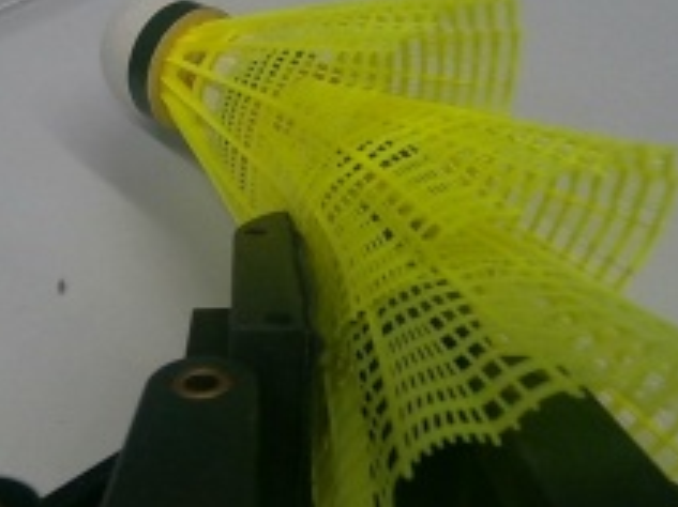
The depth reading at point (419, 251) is 8.0 centimetres.
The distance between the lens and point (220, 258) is 14.1 centimetres.
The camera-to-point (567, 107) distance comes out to 18.1 centimetres.
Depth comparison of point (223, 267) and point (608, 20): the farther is point (608, 20).
